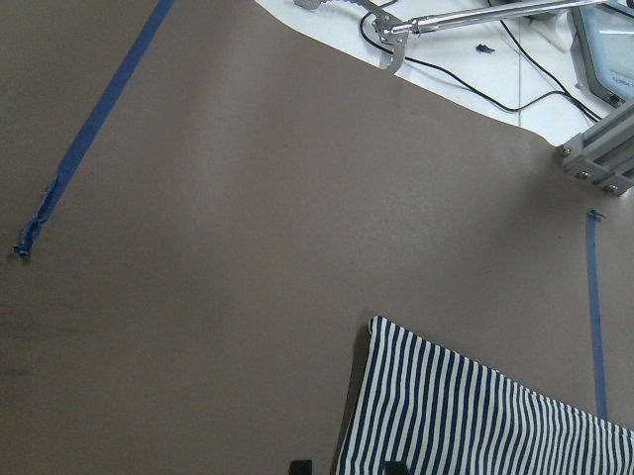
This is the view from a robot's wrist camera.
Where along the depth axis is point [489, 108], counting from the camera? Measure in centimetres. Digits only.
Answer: 59.9
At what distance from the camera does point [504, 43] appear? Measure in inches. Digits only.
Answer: 26.2
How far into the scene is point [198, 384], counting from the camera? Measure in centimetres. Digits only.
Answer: 25.5
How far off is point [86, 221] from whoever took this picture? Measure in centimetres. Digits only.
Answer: 26.9
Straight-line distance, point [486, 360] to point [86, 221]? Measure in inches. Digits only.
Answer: 10.9
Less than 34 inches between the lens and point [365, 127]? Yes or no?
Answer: yes
